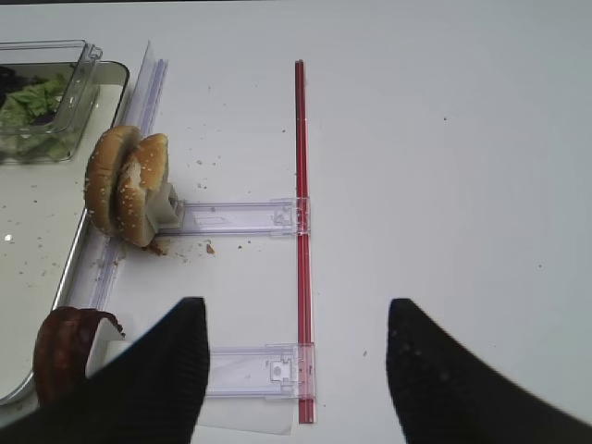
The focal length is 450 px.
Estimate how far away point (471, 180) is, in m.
0.43
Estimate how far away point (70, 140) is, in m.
0.44
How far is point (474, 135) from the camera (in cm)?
46.4
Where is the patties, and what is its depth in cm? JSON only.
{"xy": [65, 347], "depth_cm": 27.6}
